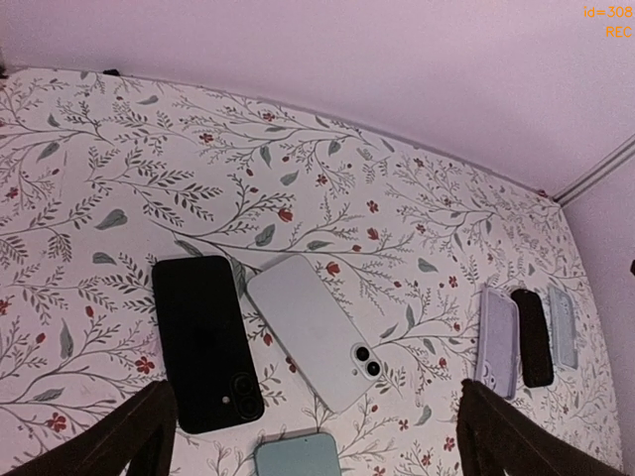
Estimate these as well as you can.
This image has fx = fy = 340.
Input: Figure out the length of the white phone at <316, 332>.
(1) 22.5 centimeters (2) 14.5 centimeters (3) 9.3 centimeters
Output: (2)
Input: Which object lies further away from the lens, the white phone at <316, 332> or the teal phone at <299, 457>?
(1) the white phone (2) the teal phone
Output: (1)
